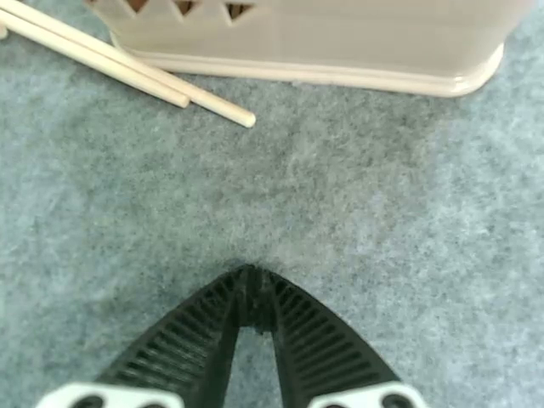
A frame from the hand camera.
### Work out how far the point at (55, 295) is from the camera's viewpoint.
Approx. 154 mm.

### Quick one: depth of the point at (494, 246)?
Approx. 141 mm.

### The point at (404, 234) is how far from the camera?
Approx. 145 mm.

### I need to know: is the point at (501, 274) nearer the camera than the point at (243, 76) is? Return a boolean.
True

### Say how far the point at (369, 172) is from the point at (55, 295).
Approx. 133 mm.

### Range to the point at (369, 172)?
Approx. 150 mm.

### How far into the scene is the point at (163, 89), counting from the camera?
Approx. 158 mm.

